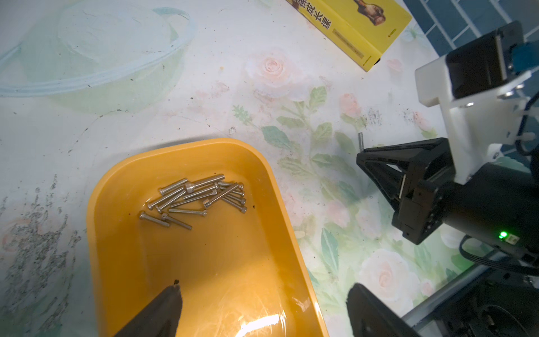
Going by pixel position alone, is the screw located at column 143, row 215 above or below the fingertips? The screw located at column 143, row 215 appears above the fingertips in the 2D image.
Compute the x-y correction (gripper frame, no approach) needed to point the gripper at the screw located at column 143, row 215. To center the screw located at column 143, row 215 on the tool axis, the gripper moves 0.134 m to the left and 0.040 m down.
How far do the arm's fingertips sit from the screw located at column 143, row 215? Distance from the claw tips to the screw located at column 143, row 215 is estimated at 0.178 m.
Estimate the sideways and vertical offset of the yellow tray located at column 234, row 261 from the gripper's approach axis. Aligning the claw with the yellow tray located at column 234, row 261 in the gripper's own frame takes 0.034 m to the left and 0.094 m down.
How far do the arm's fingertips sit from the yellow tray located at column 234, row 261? Distance from the claw tips to the yellow tray located at column 234, row 261 is estimated at 0.140 m.
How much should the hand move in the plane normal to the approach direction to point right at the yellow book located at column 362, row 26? Aligning the claw with the yellow book located at column 362, row 26 in the tool frame takes 0.182 m to the right and 0.168 m up.
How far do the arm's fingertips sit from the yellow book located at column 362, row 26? Distance from the claw tips to the yellow book located at column 362, row 26 is estimated at 0.443 m.
